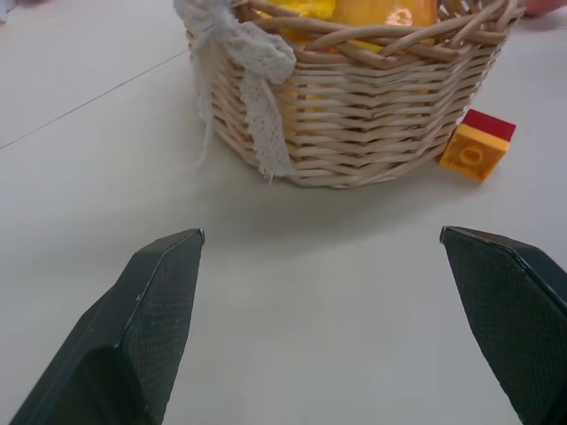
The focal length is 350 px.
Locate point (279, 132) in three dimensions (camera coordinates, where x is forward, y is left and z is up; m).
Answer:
(0.189, 0.003, 0.044)

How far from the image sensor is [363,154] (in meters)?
0.206

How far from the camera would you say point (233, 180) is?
236 millimetres

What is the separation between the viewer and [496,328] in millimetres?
77

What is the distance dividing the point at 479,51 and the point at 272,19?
0.102 m

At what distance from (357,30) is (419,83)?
4.7cm

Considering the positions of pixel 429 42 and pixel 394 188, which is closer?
pixel 429 42

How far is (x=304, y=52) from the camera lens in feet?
0.506

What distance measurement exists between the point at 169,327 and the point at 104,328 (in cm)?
1.7

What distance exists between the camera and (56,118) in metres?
0.281

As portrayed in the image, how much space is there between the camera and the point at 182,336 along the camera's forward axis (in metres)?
0.081

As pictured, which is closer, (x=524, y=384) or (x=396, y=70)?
(x=524, y=384)

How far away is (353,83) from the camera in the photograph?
0.547 ft

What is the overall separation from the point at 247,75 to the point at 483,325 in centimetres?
14.3

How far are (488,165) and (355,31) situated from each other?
0.454ft

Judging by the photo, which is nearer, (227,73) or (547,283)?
(547,283)

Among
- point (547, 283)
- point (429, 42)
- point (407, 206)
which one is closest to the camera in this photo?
point (547, 283)

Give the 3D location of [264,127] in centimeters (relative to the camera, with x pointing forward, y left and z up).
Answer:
(19.1, 1.1, 4.7)

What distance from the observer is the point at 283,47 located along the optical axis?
151 mm

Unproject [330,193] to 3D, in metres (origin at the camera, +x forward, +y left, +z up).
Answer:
(0.230, -0.030, 0.013)

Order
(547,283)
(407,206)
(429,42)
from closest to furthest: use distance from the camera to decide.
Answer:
(547,283)
(429,42)
(407,206)

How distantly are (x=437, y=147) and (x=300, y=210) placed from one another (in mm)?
97

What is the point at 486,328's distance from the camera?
0.081 metres
